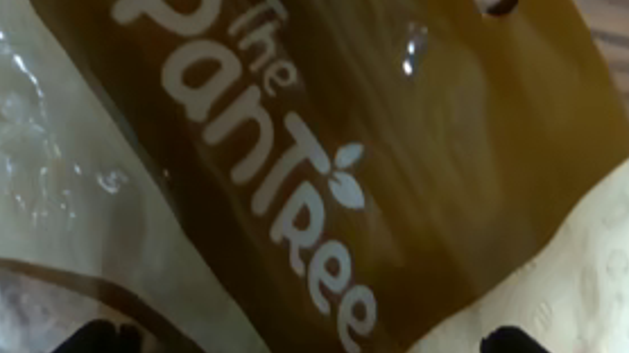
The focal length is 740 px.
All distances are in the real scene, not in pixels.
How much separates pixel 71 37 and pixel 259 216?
36mm

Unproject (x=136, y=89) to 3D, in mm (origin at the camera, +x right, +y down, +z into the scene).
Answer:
(-25, -12, 102)

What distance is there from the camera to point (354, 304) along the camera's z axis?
4.45 inches

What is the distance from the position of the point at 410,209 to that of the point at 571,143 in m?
0.027

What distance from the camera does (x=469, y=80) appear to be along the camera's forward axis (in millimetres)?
108

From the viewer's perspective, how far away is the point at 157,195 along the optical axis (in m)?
0.106

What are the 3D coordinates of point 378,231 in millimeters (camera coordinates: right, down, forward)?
(10, 8, 111)

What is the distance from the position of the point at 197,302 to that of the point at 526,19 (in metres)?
0.064

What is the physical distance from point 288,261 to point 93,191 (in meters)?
0.030

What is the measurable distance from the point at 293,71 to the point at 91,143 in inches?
1.20

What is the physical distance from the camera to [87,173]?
0.105 metres

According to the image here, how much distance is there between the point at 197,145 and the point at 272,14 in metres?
0.021

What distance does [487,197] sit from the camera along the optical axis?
0.369 feet

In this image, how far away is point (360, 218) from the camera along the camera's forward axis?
110 mm

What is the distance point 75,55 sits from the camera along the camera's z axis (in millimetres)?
101

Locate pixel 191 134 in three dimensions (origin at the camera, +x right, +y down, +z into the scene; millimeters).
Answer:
(-17, -6, 104)

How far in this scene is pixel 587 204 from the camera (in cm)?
11.7

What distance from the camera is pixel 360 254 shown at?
11.2 centimetres
